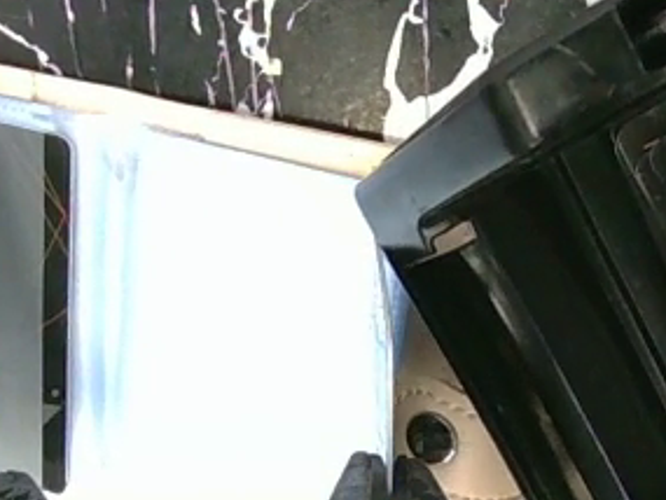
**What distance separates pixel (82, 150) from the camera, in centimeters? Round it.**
20 centimeters

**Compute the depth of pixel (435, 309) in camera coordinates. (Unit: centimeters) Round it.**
14 centimeters

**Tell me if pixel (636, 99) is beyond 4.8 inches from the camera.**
No

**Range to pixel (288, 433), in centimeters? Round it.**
20 centimeters

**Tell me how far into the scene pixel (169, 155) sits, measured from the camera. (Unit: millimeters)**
193 millimeters

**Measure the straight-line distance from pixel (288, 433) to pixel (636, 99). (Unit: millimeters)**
130 millimeters

